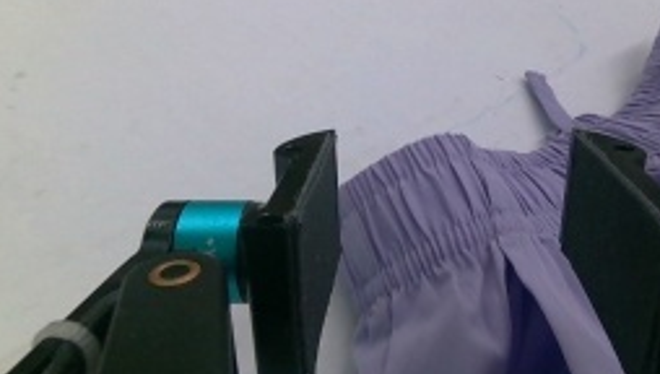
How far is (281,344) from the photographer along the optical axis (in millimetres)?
81

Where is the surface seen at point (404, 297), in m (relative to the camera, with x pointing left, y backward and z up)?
(-0.021, -0.160, -0.031)

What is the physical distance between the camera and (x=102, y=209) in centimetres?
18.4

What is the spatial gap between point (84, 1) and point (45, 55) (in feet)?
0.132

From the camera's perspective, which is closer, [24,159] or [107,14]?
[24,159]

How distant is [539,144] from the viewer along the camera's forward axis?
219mm

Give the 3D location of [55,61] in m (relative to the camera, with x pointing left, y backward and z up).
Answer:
(0.103, -0.229, 0.048)

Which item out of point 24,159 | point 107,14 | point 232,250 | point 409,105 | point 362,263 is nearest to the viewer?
point 232,250

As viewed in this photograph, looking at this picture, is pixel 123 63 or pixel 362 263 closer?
pixel 362 263

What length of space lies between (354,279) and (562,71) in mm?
157

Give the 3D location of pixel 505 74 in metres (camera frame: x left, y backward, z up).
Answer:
(-0.081, -0.250, 0.052)

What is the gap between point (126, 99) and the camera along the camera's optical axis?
21.7 centimetres

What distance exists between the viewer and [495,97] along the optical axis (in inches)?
9.35

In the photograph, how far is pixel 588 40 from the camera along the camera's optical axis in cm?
27.6

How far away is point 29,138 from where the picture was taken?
0.201m

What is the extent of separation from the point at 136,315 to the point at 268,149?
14.4 centimetres

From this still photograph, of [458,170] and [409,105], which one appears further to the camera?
[409,105]

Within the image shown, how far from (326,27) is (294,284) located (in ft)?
0.658

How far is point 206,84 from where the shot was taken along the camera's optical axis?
0.227 meters

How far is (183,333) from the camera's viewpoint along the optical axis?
6.2 centimetres

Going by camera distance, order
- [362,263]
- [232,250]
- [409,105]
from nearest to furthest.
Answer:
[232,250], [362,263], [409,105]

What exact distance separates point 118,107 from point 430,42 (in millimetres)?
136

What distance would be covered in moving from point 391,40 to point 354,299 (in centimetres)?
13.7
